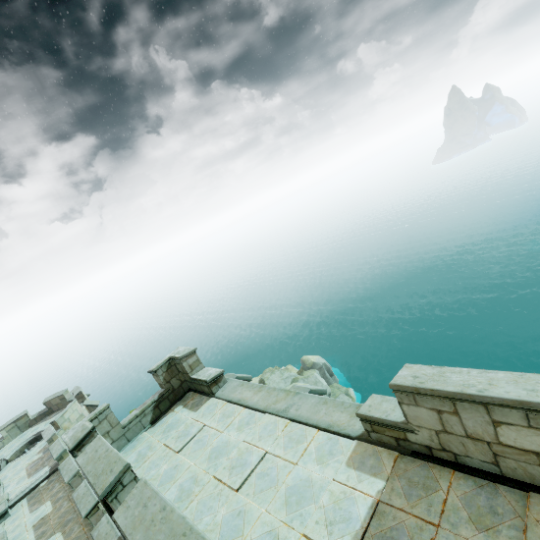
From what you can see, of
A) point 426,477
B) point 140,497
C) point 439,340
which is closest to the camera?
point 426,477

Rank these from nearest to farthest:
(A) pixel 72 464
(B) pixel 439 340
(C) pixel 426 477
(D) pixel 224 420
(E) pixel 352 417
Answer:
(C) pixel 426 477 < (E) pixel 352 417 < (D) pixel 224 420 < (A) pixel 72 464 < (B) pixel 439 340

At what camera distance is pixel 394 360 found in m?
49.4

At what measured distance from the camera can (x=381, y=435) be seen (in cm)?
536

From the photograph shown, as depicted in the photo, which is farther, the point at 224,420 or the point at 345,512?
the point at 224,420

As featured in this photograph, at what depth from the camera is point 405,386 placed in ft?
14.8

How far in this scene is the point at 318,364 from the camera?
1559 inches

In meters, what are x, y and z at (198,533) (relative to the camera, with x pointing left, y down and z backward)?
(0.87, 3.26, -3.90)

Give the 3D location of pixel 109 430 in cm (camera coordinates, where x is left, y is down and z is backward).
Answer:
(458, 463, -916)

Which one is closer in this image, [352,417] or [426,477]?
[426,477]

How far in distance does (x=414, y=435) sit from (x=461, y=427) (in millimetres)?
890

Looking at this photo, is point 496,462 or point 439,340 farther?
point 439,340

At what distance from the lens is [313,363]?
39.4 meters

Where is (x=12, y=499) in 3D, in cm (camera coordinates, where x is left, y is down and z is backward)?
(1508, 1351, -1895)

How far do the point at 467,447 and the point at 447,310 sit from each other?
5625cm

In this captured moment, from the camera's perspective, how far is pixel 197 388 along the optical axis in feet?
33.9

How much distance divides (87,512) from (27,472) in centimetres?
1333

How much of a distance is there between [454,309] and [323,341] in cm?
2561

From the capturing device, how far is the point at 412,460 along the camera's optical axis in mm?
4923

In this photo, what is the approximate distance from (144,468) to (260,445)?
11.1 ft

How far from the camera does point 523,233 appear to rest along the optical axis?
65654 millimetres

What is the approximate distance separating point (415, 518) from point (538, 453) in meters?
1.80

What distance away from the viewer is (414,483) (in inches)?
181
